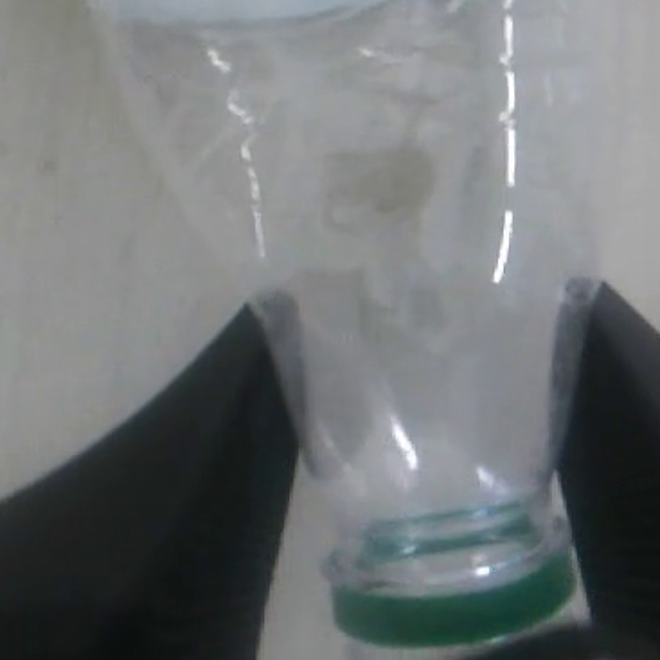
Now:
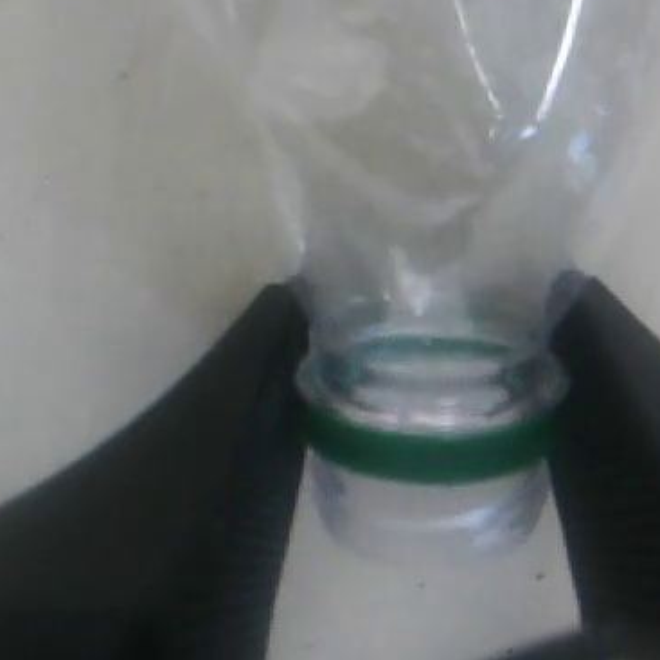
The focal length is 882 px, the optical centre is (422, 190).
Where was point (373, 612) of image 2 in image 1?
out of view
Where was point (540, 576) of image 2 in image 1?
out of view
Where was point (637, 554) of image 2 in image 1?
on the gripper
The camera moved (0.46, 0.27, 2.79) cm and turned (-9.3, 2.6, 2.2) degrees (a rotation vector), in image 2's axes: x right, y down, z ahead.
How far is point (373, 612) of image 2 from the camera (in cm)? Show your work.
Match in image 1: out of view, so can't triangulate
Depth ≈ 14.0 cm
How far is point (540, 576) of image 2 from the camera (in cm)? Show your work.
Match in image 1: out of view, so can't triangulate
Depth ≈ 14.0 cm
